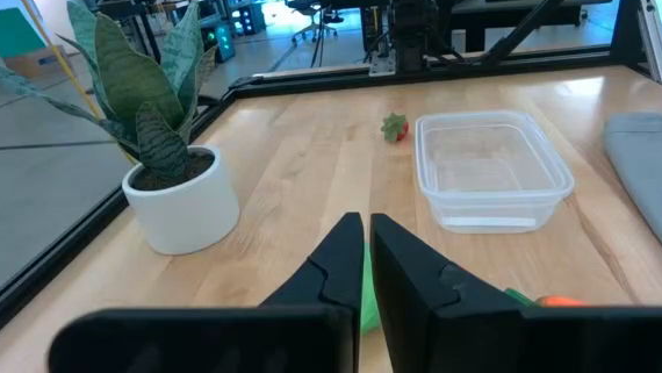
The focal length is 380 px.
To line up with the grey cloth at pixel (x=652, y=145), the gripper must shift right.
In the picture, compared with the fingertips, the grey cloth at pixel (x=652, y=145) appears higher.
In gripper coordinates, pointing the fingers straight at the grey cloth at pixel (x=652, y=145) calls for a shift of 32 cm to the right and 6 cm down.
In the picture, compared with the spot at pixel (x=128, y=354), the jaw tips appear higher.
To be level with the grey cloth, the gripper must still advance 28 cm.
